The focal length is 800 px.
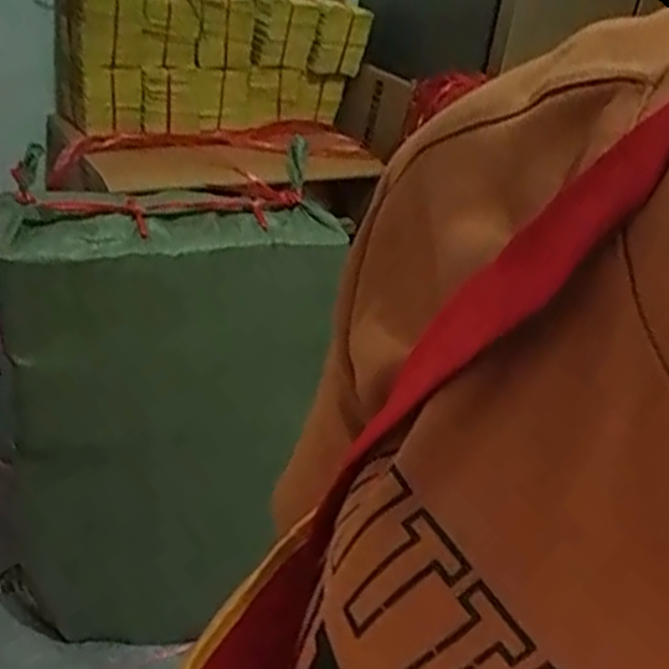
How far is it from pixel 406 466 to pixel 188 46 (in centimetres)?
172.7

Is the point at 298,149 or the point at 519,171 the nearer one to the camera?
the point at 519,171

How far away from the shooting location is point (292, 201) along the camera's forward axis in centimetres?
138.5

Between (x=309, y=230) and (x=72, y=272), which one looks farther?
(x=309, y=230)

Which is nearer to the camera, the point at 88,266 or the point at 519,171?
the point at 519,171

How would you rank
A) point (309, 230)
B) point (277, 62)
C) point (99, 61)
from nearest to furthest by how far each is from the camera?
point (309, 230) → point (99, 61) → point (277, 62)

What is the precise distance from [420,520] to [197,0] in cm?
182.9

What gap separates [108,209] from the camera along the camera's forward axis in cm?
121.6

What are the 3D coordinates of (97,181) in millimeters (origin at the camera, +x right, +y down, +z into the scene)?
(-444, -286, 1484)

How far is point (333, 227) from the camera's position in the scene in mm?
1418

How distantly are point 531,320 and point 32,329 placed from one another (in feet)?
3.471

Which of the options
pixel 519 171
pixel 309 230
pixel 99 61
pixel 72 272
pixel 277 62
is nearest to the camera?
pixel 519 171

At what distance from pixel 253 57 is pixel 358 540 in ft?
5.896

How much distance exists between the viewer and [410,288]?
237 millimetres

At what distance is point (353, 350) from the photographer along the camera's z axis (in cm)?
25.5

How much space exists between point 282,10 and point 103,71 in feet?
1.599

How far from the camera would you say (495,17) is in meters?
1.628

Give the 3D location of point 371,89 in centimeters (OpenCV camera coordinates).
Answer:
(9.1, -59.6, 194.3)

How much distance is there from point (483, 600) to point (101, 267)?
104.4cm

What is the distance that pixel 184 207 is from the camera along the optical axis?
4.157 ft

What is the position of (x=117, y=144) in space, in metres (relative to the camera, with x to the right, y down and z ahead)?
(-0.442, -0.387, 1.615)

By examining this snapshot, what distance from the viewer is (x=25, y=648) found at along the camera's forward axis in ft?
4.977

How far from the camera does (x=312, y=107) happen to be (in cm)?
191.7
